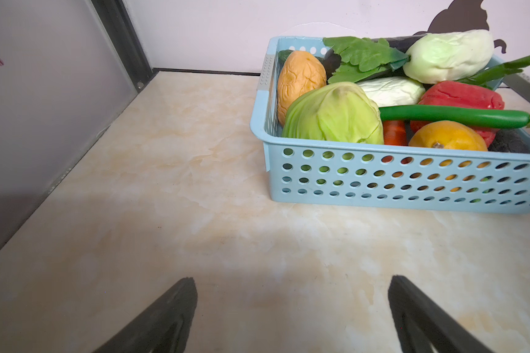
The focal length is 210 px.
Do we move right or left to line up with the cabbage near 335,114?
With the gripper as reference, the cabbage near 335,114 sits to the right.

Do we move right or left to line up with the red pepper near 447,93?
With the gripper as reference, the red pepper near 447,93 sits to the right.

Do we move right or left to line up with the blue basket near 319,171?
With the gripper as reference, the blue basket sits to the right.

tcp to the blue basket along the approach axis, how far
Moving straight along its axis, the tool tip reaches the level of the blue basket after 8.6 cm.

How far forward along the gripper's pointing direction does the red pepper near 447,93 sit relative to the gripper's fingertips?
Moving straight along its axis, the tool tip reaches the level of the red pepper near 447,93 after 16.6 cm.

